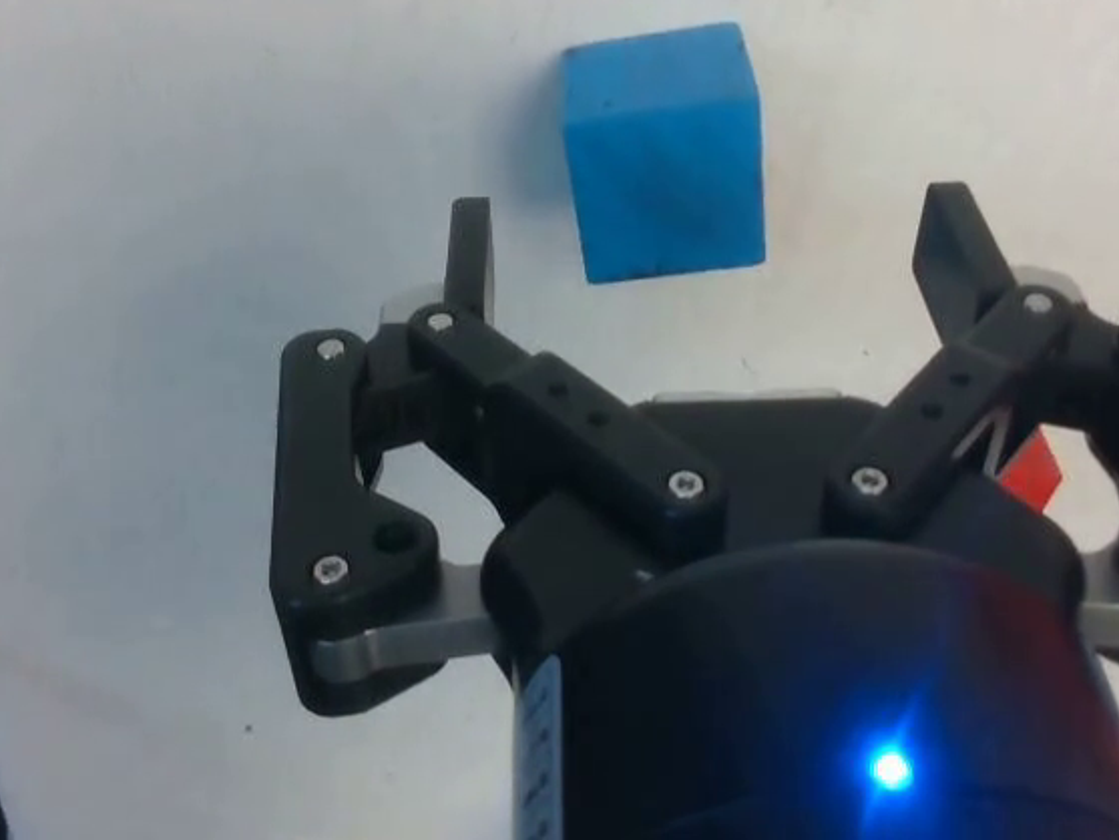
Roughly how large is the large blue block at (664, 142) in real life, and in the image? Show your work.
True size ~ 6.8 cm
Opposite edges: (652, 35), (679, 275)
Size in pixels = sqrt((679 - 652)**2 + (275 - 35)**2) = 242 px
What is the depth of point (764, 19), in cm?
34.2
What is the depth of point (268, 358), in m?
0.42
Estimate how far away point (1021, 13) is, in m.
0.34
